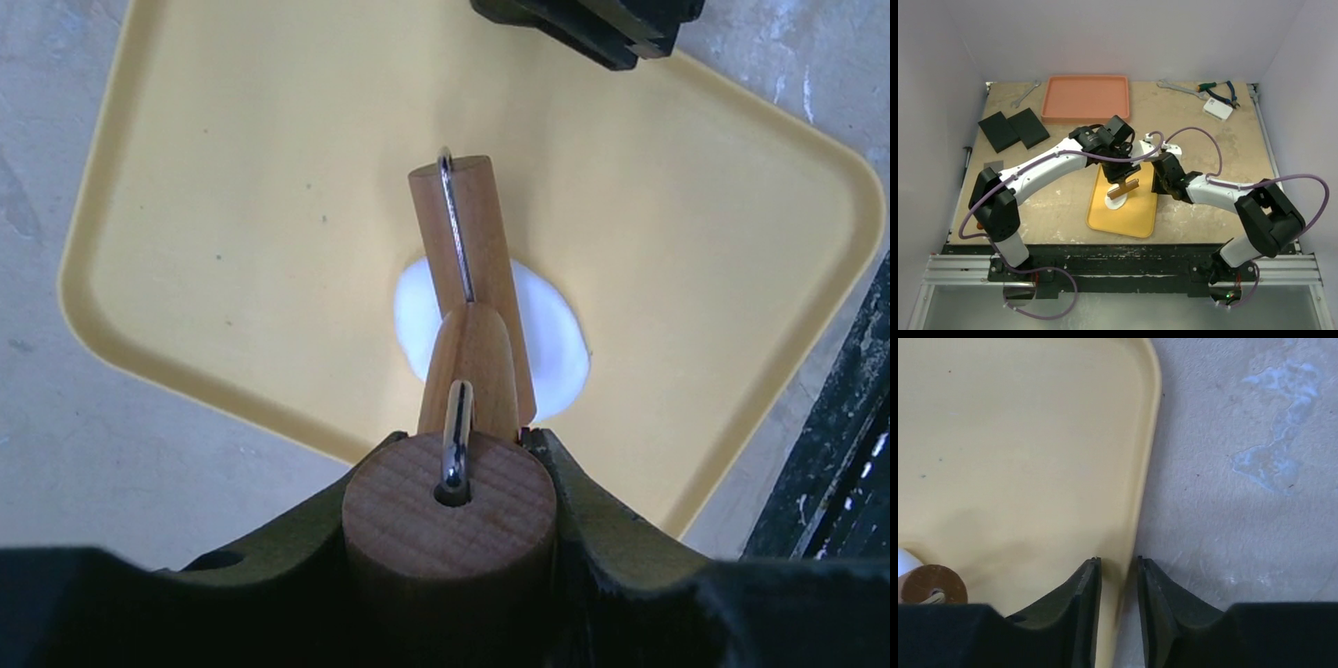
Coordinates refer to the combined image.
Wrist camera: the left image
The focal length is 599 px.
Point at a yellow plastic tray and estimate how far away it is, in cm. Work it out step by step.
Pixel: (255, 168)
Opposite edges: (89, 158), (825, 327)
Apparent size = √((825 − 89)² + (327 − 158)²) = 755 px
Actual size ≈ 32.8 cm
Depth = focal length × actual size / apparent size = 599 × 32.8 / 755 = 26.0 cm
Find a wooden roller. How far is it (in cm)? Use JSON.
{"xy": [490, 251], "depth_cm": 20.3}
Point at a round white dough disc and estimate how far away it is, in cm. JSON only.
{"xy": [554, 342], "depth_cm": 26.6}
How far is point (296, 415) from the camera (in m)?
0.28
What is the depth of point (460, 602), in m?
0.08
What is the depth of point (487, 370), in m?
0.15
